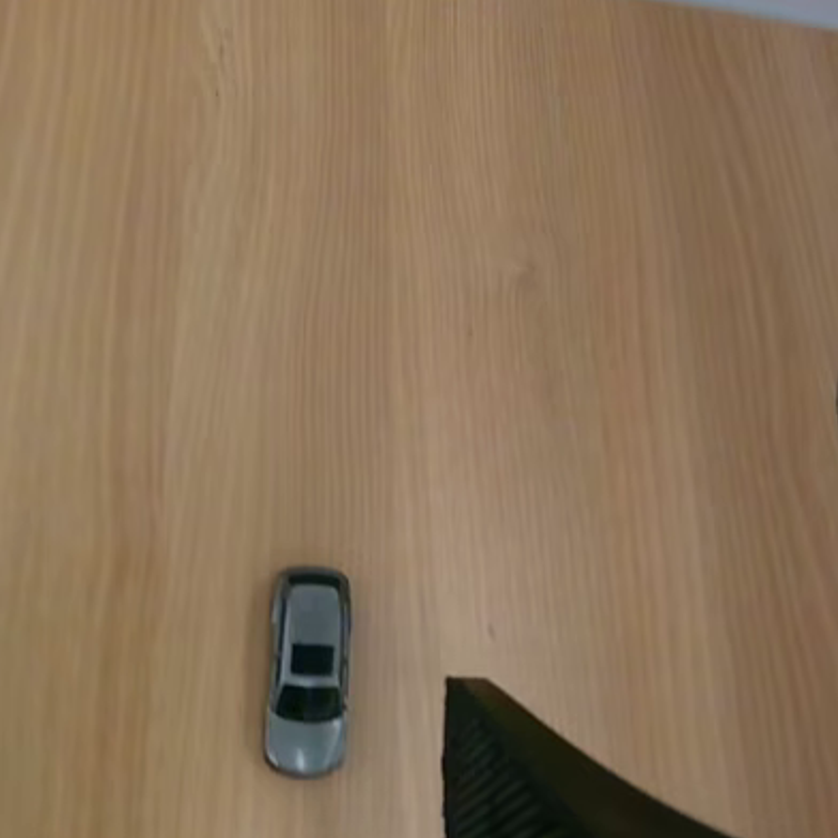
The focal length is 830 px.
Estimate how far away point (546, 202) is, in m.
0.357
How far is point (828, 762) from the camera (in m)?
0.310
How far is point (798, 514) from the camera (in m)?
0.337
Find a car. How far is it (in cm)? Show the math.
Position in the image: (311, 610)
Endpoints: (305, 777), (311, 567)
Apparent span = sqrt((311 - 305)^2 + (777 - 567)^2) = 210 px
Real span: about 6.6 cm
Depth = focal length * real span / apparent span = 830 * 6.6 / 210 = 26.1 cm
